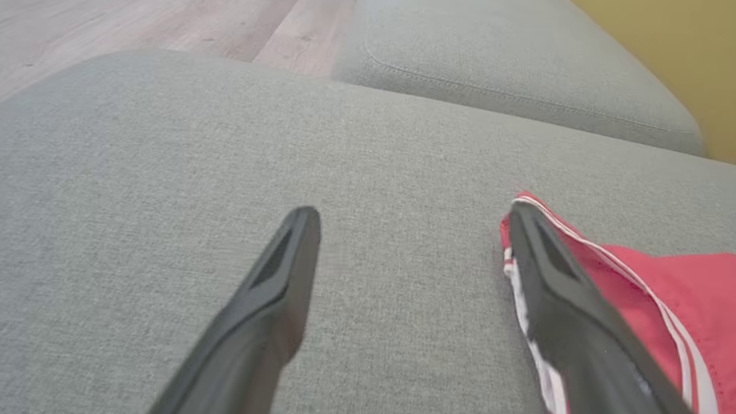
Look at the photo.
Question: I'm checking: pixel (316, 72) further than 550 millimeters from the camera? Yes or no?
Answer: yes

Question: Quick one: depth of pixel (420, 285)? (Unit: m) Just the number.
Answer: 0.259

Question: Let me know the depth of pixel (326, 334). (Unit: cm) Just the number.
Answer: 23.0

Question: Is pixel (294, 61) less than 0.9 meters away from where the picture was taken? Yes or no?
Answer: no

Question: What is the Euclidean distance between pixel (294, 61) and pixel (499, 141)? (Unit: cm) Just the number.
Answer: 111.0

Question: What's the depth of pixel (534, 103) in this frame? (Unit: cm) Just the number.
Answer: 63.8

